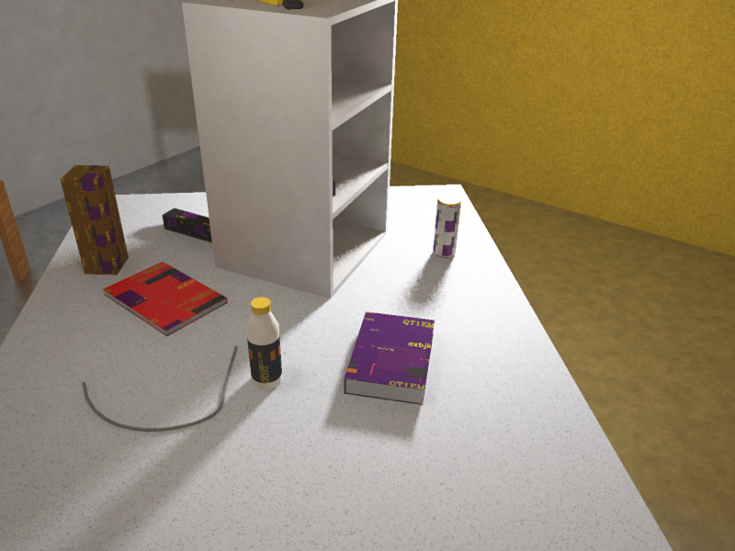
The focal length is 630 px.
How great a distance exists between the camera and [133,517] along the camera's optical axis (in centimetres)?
82.4

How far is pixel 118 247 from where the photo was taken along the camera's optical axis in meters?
1.315

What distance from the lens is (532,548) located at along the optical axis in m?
0.798

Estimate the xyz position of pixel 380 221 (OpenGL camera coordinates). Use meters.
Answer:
(0.031, 0.126, -1.470)

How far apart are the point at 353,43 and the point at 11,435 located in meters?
0.939

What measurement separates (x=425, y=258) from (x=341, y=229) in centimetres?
22.1

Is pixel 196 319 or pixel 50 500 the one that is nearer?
pixel 50 500

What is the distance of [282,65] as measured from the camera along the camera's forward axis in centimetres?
104.8

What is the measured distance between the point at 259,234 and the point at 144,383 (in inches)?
14.55

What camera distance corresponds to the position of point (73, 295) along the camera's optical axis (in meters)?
1.250

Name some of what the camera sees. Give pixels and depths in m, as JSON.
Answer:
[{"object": "book", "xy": [164, 297], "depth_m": 1.226}, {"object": "bottle", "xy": [264, 346], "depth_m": 0.984}]

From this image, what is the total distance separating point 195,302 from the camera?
1215mm

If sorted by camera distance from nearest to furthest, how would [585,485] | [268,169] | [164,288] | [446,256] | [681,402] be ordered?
[585,485]
[268,169]
[164,288]
[446,256]
[681,402]

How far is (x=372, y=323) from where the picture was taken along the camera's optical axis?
1.137 m

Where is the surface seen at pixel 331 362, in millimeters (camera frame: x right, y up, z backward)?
(-63, -151, -1095)

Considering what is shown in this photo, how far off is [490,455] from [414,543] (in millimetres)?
189

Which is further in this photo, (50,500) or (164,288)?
(164,288)

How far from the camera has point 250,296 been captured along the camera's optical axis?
1261 mm
